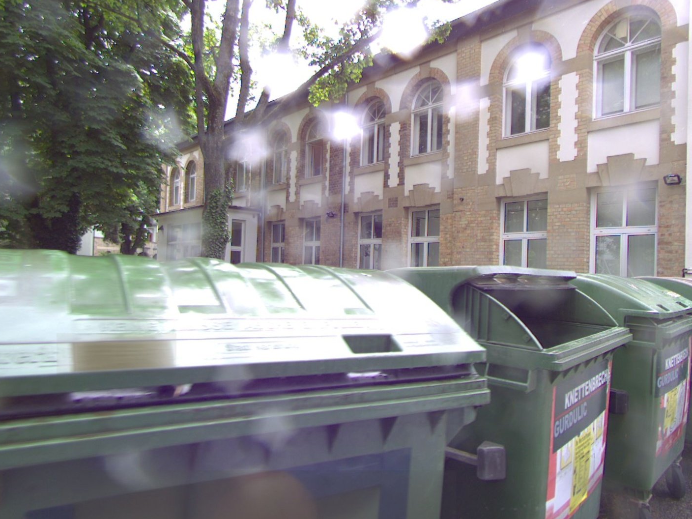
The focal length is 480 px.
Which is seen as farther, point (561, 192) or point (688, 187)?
point (561, 192)

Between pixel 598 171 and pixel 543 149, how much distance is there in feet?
4.54

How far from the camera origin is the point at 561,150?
10623 mm

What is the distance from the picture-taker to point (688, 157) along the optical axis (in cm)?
883

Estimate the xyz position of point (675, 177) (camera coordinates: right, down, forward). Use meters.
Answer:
(6.31, -1.45, 9.04)

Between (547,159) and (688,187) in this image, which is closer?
(688,187)

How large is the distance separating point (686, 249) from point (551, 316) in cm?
799

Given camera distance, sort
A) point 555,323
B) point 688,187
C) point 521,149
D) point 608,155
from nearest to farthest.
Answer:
point 555,323
point 688,187
point 608,155
point 521,149

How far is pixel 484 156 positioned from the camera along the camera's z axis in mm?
11985

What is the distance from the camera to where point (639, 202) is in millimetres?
10144

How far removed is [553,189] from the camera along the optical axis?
10.7 m

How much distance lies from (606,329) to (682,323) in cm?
83

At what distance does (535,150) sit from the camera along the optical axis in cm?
1110

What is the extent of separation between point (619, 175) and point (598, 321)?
856 centimetres

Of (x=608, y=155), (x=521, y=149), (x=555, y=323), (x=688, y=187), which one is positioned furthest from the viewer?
(x=521, y=149)

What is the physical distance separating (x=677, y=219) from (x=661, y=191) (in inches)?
22.7

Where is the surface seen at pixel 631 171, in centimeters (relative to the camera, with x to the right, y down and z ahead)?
(583, -166, 957)

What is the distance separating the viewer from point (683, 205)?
885 cm

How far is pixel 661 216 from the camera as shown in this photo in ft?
30.3

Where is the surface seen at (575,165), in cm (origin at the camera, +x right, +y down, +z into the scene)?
(517, -192, 1044)

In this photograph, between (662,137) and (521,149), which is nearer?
(662,137)

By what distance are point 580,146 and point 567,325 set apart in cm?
902

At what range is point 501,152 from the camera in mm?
11756
